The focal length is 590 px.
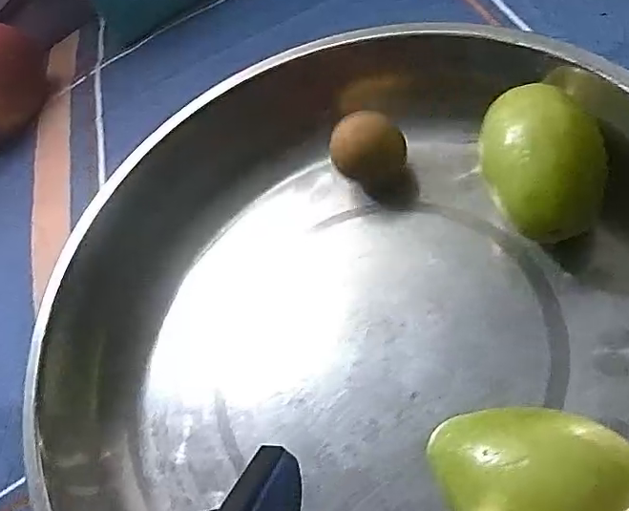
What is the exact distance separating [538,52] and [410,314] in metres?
0.10

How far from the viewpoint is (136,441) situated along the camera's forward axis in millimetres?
192

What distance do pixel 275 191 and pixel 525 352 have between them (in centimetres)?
11.5

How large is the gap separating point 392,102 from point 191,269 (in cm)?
9.9

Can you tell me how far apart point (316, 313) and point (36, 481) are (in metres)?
0.11

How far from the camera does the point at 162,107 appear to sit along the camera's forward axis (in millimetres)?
287

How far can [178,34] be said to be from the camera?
0.32 meters

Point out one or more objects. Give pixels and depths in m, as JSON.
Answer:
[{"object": "steel bowl", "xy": [121, 255], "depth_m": 0.215}]

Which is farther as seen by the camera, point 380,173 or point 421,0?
point 421,0

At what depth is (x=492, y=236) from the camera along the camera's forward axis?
187 millimetres

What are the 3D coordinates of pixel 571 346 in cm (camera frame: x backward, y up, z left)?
(-15.9, -2.7, -7.5)

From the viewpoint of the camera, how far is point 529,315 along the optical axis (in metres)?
0.17

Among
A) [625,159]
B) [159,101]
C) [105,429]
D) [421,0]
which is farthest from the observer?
[159,101]

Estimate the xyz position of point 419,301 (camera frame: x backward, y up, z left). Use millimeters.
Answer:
(-185, -15, -34)

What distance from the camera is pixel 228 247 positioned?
0.22m

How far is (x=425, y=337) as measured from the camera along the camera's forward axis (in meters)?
0.18

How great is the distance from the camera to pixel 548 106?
16.1 centimetres

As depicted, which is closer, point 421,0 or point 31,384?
point 31,384
